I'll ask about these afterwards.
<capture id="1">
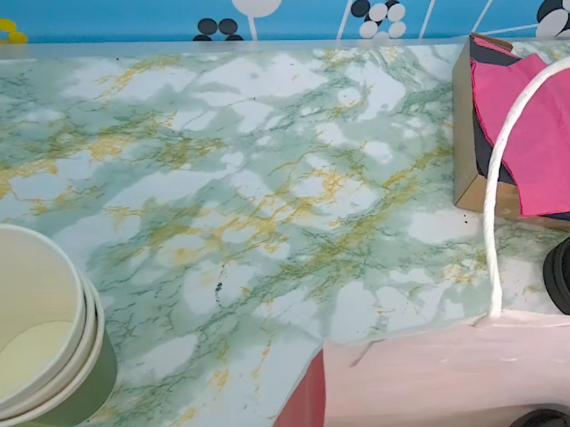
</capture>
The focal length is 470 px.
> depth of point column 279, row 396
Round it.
39 centimeters
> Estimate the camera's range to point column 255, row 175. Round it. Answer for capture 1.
48 centimeters
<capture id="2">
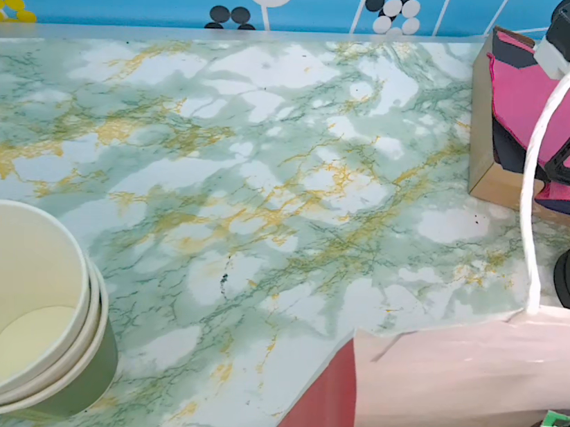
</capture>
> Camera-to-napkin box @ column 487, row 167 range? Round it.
44 centimeters
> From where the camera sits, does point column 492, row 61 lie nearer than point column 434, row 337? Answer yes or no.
no
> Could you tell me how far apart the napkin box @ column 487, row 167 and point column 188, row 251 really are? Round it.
29 centimeters
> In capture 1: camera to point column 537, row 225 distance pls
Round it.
48 centimeters
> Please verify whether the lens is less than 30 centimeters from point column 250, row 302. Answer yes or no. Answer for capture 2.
no
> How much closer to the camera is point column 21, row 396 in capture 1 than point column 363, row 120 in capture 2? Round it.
26 centimeters
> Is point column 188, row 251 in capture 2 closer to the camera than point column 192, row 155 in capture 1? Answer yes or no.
yes
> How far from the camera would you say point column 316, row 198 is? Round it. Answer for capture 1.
48 centimeters
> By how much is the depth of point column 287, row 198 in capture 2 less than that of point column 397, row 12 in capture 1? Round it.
14 centimeters
